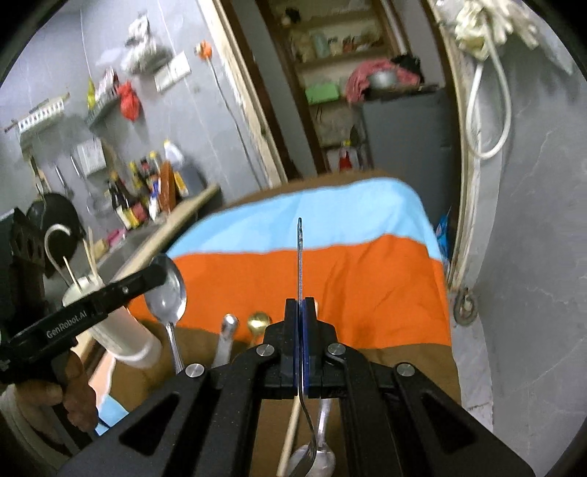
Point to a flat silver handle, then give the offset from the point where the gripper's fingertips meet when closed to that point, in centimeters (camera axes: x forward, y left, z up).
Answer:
(225, 339), offset (11.6, 8.4, -7.4)

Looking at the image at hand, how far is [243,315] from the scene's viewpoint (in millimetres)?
273

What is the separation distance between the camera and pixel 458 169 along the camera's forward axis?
0.663 m

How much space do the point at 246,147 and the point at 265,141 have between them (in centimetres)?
7.2

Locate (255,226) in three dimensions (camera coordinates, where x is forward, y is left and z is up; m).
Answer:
(0.416, 0.073, 0.039)

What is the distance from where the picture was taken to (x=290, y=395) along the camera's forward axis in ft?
0.221

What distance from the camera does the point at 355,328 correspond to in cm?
21.5

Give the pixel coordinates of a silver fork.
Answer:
(300, 257)

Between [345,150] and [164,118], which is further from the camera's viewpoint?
[345,150]

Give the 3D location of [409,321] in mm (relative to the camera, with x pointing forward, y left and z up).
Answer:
(201, -117, -76)

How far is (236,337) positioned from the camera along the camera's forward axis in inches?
9.69

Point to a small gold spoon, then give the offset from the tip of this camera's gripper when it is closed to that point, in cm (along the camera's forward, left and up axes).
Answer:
[258,321], offset (11.4, 4.3, -4.7)

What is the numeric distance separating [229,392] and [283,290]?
230 millimetres

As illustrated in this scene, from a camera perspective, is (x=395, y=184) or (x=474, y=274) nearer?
(x=395, y=184)

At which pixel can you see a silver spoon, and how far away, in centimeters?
(167, 293), 16.4 centimeters

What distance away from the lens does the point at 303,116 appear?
1664 millimetres

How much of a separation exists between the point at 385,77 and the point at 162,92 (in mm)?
1113

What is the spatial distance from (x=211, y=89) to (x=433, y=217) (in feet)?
4.031

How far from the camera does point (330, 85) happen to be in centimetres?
139.6

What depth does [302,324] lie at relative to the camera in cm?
10.0

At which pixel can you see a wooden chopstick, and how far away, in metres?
(290, 433), 0.139 metres

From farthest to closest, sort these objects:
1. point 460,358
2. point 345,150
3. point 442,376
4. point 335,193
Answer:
point 345,150 > point 460,358 > point 335,193 > point 442,376
